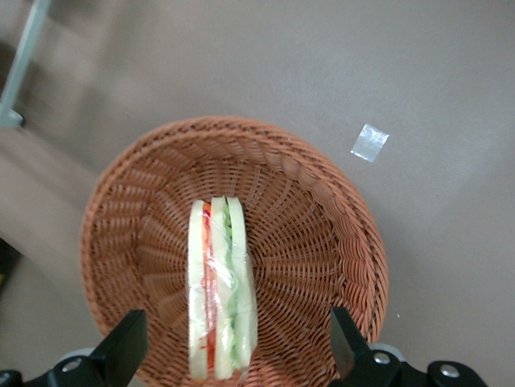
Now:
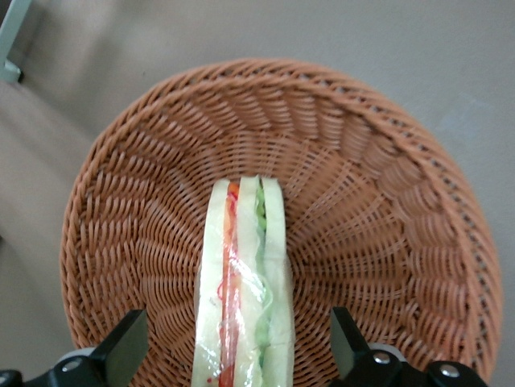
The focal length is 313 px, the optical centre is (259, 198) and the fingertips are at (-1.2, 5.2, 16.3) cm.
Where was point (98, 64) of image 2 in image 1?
[88, 109]
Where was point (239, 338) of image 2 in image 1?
[218, 311]
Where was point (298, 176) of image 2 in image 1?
[254, 193]
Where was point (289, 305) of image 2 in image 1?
[250, 287]
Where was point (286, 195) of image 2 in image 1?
[246, 207]
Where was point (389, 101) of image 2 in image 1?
[307, 146]
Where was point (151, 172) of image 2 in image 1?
[143, 196]
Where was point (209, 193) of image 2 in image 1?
[189, 209]
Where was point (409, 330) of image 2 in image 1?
[341, 296]
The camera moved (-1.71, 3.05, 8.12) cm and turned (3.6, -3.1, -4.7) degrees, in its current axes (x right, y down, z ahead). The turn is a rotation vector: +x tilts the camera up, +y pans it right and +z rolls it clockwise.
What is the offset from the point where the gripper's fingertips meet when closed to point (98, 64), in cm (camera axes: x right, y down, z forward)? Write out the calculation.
Same point in image 1: (88, 109)
Lens distortion: small
Without the rotation = (88, 109) rotated by (-3.6, 3.1, 4.7) degrees = (119, 120)
Shift in y = 120 - 64 = 56 px
Pixels from centre = 120 - 198 = -78 px
Depth = (focal length * move down - pixels from centre * move ahead) / shift = (313 * 3.05 - (-78) * 8.12) / 56 = (954.65 - (-633.36)) / 56 = 1588.01 / 56 = 28.4 cm
Right of the camera: about -14.8 cm
Down from the camera: about -12.3 cm
From the fingertips = (right, down, depth) - fingertips = (-14.8, -12.3, 28.4) - (-1.2, 5.2, 16.3) = (-13.6, -17.5, 12.1) cm
Is that point where the fingertips would close? no
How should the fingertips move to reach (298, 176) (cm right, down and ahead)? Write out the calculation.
Same point in image 1: (254, 193)
Lens distortion: small
Without the rotation = (254, 193) rotated by (-3.6, 3.1, 4.7) degrees = (271, 213)
Shift in y = 213 - 176 = 37 px
Pixels from centre = 213 - 198 = 15 px
Depth = (focal length * move down - pixels from centre * move ahead) / shift = (313 * 3.05 - 15 * 8.12) / 37 = (954.65 - 121.8) / 37 = 832.85 / 37 = 22.5 cm
Right of the camera = (x - centre x) * depth / focal length = (298 - 259) * 22.5 / 313 = 2.8 cm
Down from the camera = (y - centre y) * depth / focal length = (176 - 198) * 22.5 / 313 = -1.6 cm
From the fingertips = (right, down, depth) - fingertips = (2.8, -1.6, 22.5) - (-1.2, 5.2, 16.3) = (4.0, -6.8, 6.2) cm
Is that point where the fingertips would close? no
